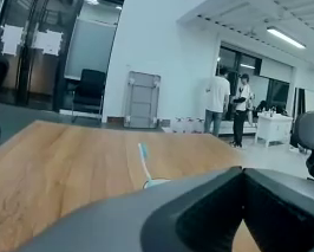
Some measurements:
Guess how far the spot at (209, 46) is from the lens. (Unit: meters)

4.05

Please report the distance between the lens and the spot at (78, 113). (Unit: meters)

4.08

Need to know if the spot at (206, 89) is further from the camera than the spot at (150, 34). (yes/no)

Yes.

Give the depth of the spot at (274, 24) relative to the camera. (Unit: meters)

2.75

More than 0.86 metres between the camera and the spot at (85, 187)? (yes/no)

No.

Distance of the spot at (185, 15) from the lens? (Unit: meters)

3.29

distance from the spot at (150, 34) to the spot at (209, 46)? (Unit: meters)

1.48

